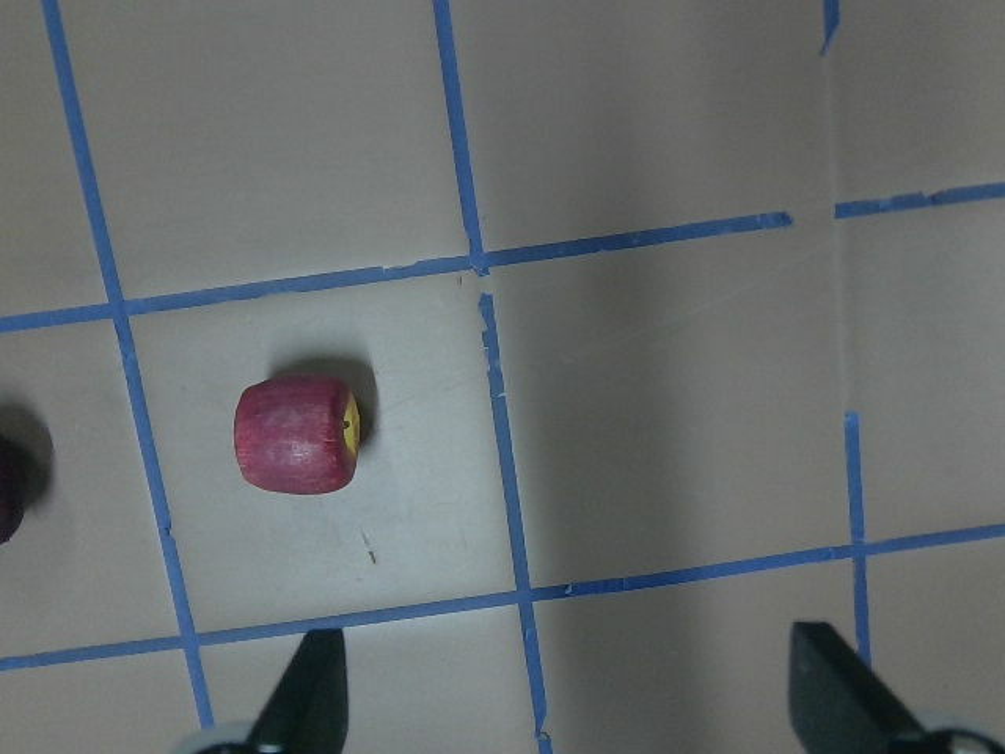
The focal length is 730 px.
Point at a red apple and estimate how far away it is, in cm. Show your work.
Position in the image: (299, 420)
Endpoints: (234, 435), (358, 435)
Apparent size = 358 − 234 = 124 px
True size ≈ 7.3 cm
Depth = focal length × true size ÷ apparent size = 730 × 7.3 ÷ 124 = 43.0 cm
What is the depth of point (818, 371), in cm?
49.6
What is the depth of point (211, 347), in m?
0.485
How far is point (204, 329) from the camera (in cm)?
48.2
